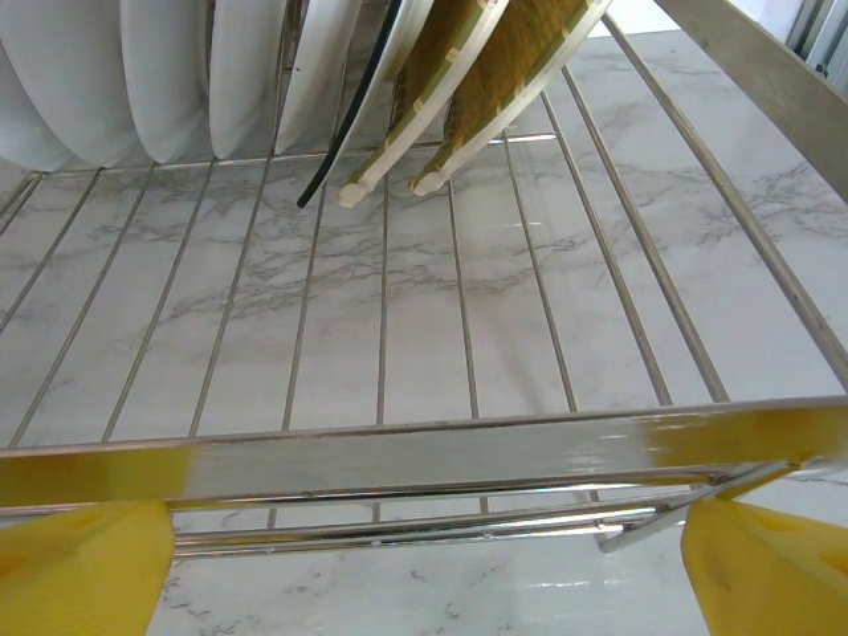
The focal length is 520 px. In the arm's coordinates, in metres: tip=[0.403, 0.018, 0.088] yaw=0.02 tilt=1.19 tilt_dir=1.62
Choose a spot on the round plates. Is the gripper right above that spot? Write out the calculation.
Round plates: pixel (172, 66)
Spot straight below the gripper: (427, 523)
Error right in the image ≈ -0.107 m
Error up in the image ≈ 0.189 m
Image right, in the arm's axes = (cos(yaw), sin(yaw)) = (cos(0.02), sin(0.02)) = (1.000, 0.020)
Image up, in the arm's axes = (-sin(yaw), cos(yaw)) = (-0.020, 1.000)
Move = error right × image right + error up × image up = -0.107 × (1.000, 0.020) + 0.189 × (-0.020, 1.000) = (-0.111, 0.187) m
Target = tip + move = (0.403, 0.018) + (-0.111, 0.187) = (0.292, 0.205) m
Distance to move = √((-0.111)² + 0.187²) = 0.217 m
Lined up (within 0.02 m)? 0.217 ≥ 0.02, so no
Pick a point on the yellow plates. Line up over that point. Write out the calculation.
Yellow plates: pixel (510, 66)
Spot straight below the gripper: (427, 523)
Error right in the image ≈ 0.031 m
Error up in the image ≈ 0.167 m
Image right, in the arm's axes = (cos(yaw), sin(yaw)) = (cos(0.02), sin(0.02)) = (1.000, 0.020)
Image up, in the arm's axes = (-sin(yaw), cos(yaw)) = (-0.020, 1.000)
Move = error right × image right + error up × image up = 0.031 × (1.000, 0.020) + 0.167 × (-0.020, 1.000) = (0.028, 0.168) m
Target = tip + move = (0.403, 0.018) + (0.028, 0.168) = (0.431, 0.186) m
Distance to move = √(0.028² + 0.168²) = 0.170 m
Already lined up (within 0.02 m)? 0.170 ≥ 0.02, so no
